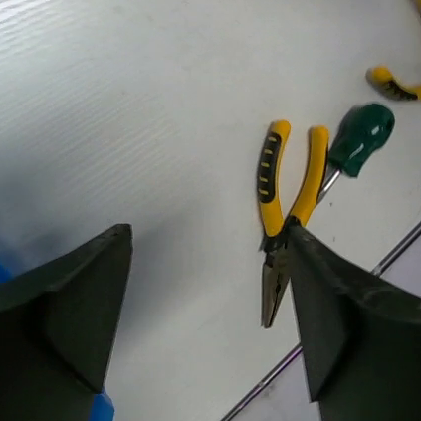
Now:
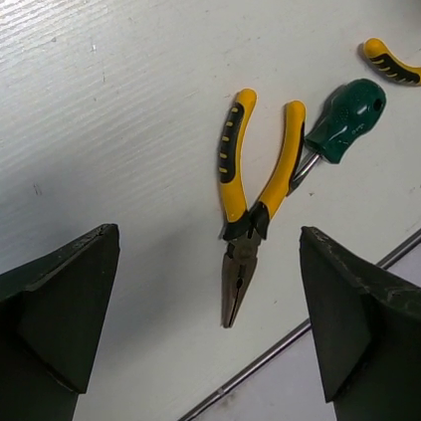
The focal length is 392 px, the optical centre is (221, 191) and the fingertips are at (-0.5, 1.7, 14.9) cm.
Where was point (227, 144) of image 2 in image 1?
[267, 169]
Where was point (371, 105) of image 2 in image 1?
[384, 127]
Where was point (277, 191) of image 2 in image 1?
[307, 205]
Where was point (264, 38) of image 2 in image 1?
[291, 73]
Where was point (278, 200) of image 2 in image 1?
[308, 213]
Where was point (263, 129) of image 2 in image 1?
[294, 153]
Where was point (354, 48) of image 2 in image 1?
[364, 74]
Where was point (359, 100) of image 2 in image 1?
[373, 122]
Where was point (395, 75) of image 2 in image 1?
[397, 94]
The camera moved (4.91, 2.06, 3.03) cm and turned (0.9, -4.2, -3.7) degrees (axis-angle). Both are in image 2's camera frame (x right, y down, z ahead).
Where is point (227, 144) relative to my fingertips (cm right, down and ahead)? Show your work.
Match in image 1: (267, 169)
Lens distortion: small
Corrected for the turn = (267, 169) rotated by (-0.9, 4.2, 3.7) degrees = (298, 179)
Disparity in x = 298 − 227 = 71 px
Pixels from centre = 298 − 221 = 77 px
Depth = (focal length × move right − pixels from centre × move ahead) ÷ disparity = (392 × 4.91 − 77 × 3.03) ÷ 71 = (1924.72 − 233.31) ÷ 71 = 1691.41 ÷ 71 = 23.8 cm
Right of the camera = (x − centre x) × depth ÷ focal length = (227 − 221) × 23.8 ÷ 392 = 0.4 cm
Down from the camera = (y − centre y) × depth ÷ focal length = (144 − 191) × 23.8 ÷ 392 = -2.9 cm
From the fingertips = (right, down, depth) − fingertips = (0.4, -2.9, 23.8) − (-0.5, 1.7, 14.9) = (0.9, -4.6, 8.9) cm
Would closing now pinch that exact spot? no
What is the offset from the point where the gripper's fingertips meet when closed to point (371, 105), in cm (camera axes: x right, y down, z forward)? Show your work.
Match in image 1: (384, 127)
Lens distortion: small
Corrected for the turn = (384, 127) rotated by (-0.9, 4.2, 3.7) degrees = (422, 143)
Disparity in x = 422 − 371 = 51 px
Pixels from centre = 422 − 221 = 201 px
Depth = (focal length × move right − pixels from centre × move ahead) ÷ disparity = (392 × 4.91 − 201 × 3.03) ÷ 51 = (1924.72 − 609.03) ÷ 51 = 1315.69 ÷ 51 = 25.8 cm
Right of the camera = (x − centre x) × depth ÷ focal length = (371 − 221) × 25.8 ÷ 392 = 9.9 cm
Down from the camera = (y − centre y) × depth ÷ focal length = (105 − 191) × 25.8 ÷ 392 = -5.7 cm
From the fingertips = (right, down, depth) − fingertips = (9.9, -5.7, 25.8) − (-0.5, 1.7, 14.9) = (10.4, -7.4, 10.9) cm
Would closing now pinch that exact spot? no
